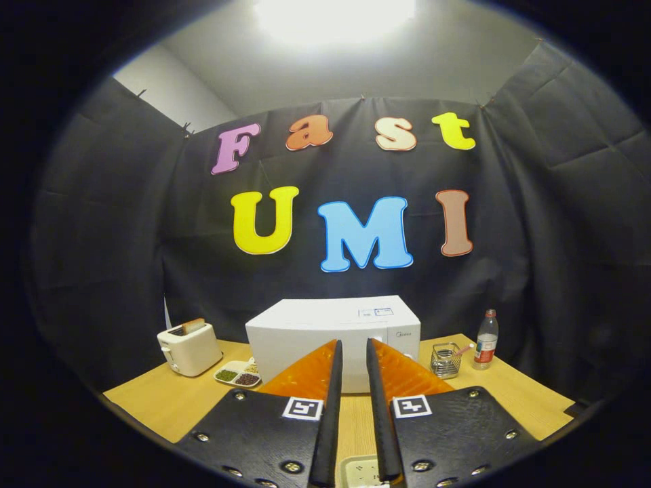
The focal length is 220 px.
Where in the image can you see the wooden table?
(154,400)

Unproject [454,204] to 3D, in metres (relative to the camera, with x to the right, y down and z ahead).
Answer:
(0.486, -0.182, 0.738)

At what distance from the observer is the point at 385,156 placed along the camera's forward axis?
81.4 cm

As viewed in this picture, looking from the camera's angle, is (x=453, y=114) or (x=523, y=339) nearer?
(x=523, y=339)

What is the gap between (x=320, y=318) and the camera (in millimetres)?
475

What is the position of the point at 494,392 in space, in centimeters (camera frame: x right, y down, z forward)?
(38.9, 41.3, 29.1)

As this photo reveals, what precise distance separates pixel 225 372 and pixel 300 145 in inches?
40.86

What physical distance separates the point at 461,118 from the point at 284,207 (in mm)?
978

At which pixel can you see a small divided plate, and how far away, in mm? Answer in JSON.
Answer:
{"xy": [237, 374], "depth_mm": 526}

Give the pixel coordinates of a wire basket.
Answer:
[446,359]

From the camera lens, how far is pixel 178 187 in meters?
0.947

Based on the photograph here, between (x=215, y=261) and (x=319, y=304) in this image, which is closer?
(x=319, y=304)

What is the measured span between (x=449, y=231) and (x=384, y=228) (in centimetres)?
25.1

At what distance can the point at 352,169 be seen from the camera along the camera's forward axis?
83.4 cm

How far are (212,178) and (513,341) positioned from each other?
5.237ft

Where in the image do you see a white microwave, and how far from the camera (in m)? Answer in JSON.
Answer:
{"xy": [317, 324], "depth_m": 0.432}

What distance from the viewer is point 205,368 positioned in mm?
529

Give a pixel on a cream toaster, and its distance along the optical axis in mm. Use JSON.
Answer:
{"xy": [189, 348], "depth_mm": 491}

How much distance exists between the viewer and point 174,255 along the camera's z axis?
892 millimetres

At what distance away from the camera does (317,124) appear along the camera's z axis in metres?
0.898

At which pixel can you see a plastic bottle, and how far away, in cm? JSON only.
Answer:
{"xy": [487, 339], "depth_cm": 40.4}

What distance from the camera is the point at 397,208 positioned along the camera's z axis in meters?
0.780
